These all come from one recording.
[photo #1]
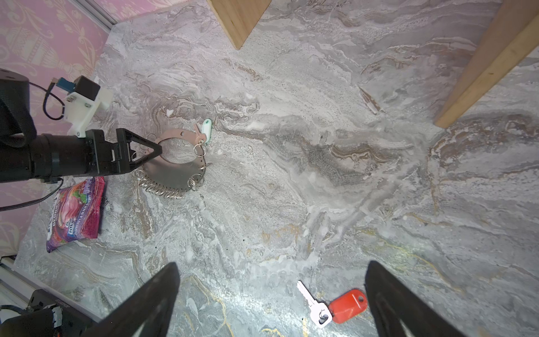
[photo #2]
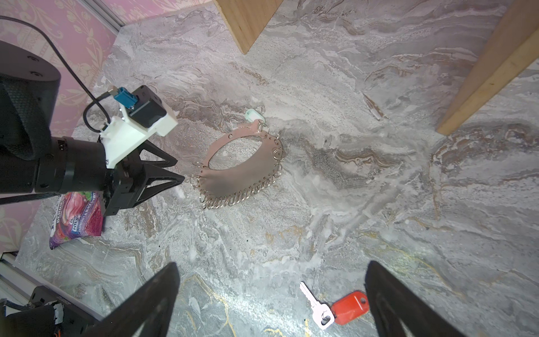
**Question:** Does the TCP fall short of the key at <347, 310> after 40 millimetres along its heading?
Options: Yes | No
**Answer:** Yes

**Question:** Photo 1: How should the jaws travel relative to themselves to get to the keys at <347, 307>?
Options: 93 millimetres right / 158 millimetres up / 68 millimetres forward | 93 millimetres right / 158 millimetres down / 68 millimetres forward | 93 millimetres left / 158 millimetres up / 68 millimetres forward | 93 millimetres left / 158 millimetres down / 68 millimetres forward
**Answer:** 93 millimetres right / 158 millimetres down / 68 millimetres forward

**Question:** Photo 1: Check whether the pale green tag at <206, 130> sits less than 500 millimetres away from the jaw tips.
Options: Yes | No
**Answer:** Yes

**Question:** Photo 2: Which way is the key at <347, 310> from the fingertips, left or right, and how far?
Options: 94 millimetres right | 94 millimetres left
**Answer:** 94 millimetres right

